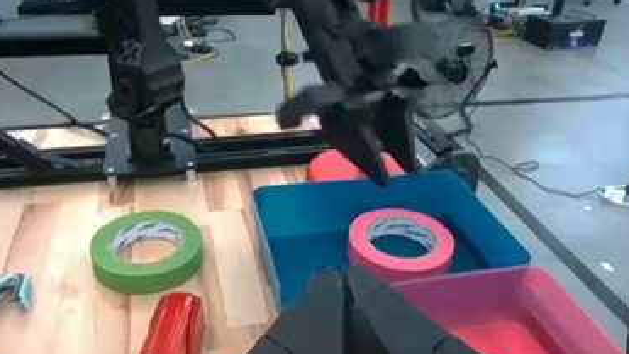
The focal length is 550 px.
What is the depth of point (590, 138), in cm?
284.3
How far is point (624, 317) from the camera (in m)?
1.73
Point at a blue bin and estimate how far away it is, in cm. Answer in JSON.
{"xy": [307, 210], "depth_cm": 65.5}
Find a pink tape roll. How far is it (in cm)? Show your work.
Pixel: (390, 222)
Endpoints: (348, 245), (455, 245)
Size in the image = 455 - 348 = 107 px
Physical size ~ 12.0 cm
Depth = focal length * physical size / size in the image = 550 * 12.0 / 107 = 61.7 cm
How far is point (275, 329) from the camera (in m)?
0.08
